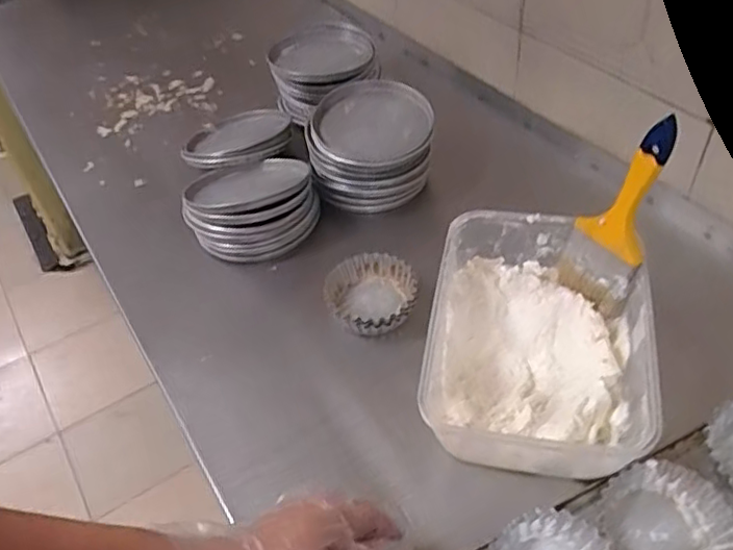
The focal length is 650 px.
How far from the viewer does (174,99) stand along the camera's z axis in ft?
3.690

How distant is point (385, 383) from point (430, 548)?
0.165 meters

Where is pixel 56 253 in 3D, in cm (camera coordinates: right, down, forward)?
(-101.1, -7.0, 213.5)

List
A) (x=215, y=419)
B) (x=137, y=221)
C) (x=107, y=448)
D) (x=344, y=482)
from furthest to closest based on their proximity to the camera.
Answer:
(x=107, y=448) → (x=137, y=221) → (x=215, y=419) → (x=344, y=482)

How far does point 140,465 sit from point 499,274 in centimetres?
124.7

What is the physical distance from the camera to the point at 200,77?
1138 mm

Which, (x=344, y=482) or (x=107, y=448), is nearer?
(x=344, y=482)

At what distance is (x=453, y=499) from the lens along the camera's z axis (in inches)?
23.57

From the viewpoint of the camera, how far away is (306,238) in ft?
2.716

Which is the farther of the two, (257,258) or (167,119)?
(167,119)

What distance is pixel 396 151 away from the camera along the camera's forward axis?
0.826 meters

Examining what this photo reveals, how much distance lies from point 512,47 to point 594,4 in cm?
17.1

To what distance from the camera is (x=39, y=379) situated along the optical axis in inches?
69.55

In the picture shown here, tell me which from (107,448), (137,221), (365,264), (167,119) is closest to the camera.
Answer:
(365,264)

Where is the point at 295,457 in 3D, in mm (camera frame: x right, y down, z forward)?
(-68, 174, 623)

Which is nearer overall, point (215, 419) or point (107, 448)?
point (215, 419)

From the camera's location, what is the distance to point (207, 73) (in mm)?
1175

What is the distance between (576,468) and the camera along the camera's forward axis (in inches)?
22.05

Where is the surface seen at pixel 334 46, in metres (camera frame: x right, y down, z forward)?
(-0.048, -0.347, 0.994)

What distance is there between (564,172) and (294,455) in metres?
0.574

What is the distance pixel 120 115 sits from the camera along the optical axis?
3.753 ft

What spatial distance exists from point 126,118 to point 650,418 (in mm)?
926

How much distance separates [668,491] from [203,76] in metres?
0.963
